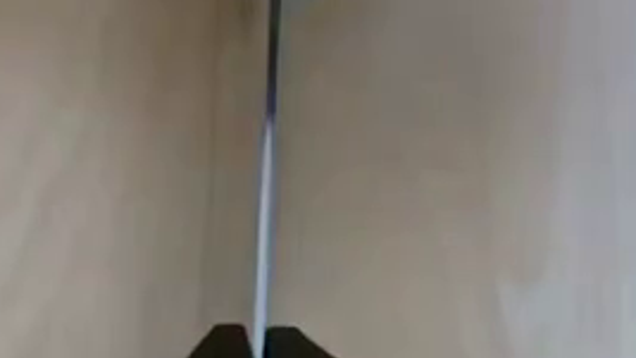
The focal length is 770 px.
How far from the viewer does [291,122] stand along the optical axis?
5.13 inches

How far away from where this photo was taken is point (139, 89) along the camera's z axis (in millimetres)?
125

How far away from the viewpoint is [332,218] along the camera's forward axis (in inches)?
4.96

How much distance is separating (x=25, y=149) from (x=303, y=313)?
0.050 metres

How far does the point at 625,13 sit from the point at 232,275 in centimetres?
9.3

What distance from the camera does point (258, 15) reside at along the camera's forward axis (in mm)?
137

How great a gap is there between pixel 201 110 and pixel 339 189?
2.6cm

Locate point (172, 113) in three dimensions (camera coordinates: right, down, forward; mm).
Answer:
(-24, -11, 125)

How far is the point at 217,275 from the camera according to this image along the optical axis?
11.7cm

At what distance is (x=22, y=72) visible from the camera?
0.120m

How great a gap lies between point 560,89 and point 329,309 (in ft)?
0.200

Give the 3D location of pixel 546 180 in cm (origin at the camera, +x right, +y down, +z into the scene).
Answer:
(3.7, 0.1, 14.0)

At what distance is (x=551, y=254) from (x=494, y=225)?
0.010 m

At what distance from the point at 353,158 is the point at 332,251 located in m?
0.017

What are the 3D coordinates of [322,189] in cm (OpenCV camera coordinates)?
(0.0, 0.2, 12.7)

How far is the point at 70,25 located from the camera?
0.126m

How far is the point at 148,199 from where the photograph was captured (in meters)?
0.118

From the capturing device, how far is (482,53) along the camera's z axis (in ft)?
0.483
